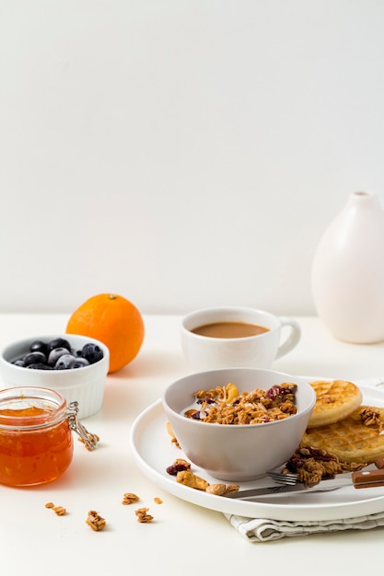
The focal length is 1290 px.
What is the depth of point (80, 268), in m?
1.651
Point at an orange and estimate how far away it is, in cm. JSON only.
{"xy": [110, 327], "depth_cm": 139.0}
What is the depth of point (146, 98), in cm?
157.9
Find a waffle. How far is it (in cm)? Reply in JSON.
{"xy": [333, 401], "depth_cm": 120.8}
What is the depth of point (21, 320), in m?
1.620
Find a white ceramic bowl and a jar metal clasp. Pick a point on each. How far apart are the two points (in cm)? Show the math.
White ceramic bowl: pixel (238, 440), depth ≈ 108.8 cm
Jar metal clasp: pixel (80, 427), depth ≈ 120.2 cm
Gap across the image ≈ 14.3 cm
Depth gap = 120.2 − 108.8 = 11.4 cm
Distance = √(gap across the image² + depth gap²) = √(14.3² + 11.4²) = 18.3 cm
